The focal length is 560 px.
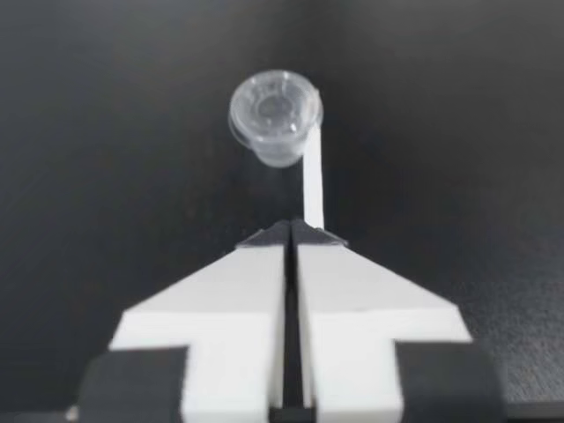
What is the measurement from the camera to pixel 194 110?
1.022ft

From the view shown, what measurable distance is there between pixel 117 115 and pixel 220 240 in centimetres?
10.1

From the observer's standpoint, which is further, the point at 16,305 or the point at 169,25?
the point at 169,25

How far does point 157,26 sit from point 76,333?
0.19 meters

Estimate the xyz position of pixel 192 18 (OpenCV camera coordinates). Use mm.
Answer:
(-66, -117, 346)

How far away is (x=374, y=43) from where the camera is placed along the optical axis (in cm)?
32.8

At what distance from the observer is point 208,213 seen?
0.28 metres

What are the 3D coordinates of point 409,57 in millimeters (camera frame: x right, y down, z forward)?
(63, -86, 322)

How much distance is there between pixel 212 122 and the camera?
30.7 cm

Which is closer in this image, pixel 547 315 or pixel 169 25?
pixel 547 315

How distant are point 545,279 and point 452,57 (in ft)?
0.45

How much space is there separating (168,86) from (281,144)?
0.11 meters

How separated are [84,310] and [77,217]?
0.166 feet

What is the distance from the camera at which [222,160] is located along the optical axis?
0.963 feet

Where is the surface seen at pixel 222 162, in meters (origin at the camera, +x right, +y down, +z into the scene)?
(-0.040, -0.024, 0.293)

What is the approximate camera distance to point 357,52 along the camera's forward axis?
0.33m

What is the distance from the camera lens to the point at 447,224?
0.27 m

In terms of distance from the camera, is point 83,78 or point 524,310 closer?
point 524,310

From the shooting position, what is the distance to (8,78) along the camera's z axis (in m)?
0.33

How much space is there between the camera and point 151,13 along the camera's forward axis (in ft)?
1.15

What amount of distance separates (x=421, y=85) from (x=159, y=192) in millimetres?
153
